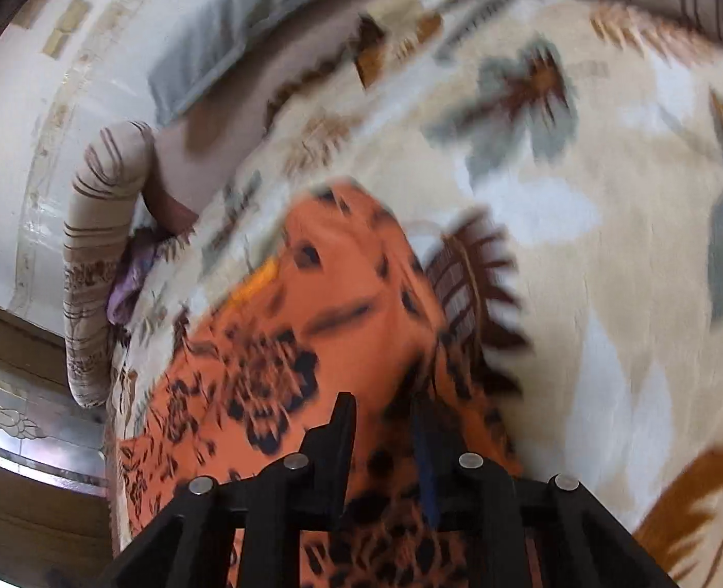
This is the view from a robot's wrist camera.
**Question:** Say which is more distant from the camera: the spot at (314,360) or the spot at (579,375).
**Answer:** the spot at (314,360)

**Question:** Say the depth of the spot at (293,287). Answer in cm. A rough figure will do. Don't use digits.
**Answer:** twenty centimetres

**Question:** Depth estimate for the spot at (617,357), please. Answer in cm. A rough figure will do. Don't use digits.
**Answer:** nine centimetres

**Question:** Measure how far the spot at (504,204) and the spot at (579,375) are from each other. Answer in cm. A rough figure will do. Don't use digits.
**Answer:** ten centimetres

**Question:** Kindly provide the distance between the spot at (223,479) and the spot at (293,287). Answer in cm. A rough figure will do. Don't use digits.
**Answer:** fourteen centimetres

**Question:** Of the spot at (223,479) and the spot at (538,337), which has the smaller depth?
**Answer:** the spot at (538,337)

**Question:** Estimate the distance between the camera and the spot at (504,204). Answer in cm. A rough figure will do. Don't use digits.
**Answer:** fifteen centimetres

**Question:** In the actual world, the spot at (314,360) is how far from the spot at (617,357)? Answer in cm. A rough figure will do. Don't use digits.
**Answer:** fourteen centimetres

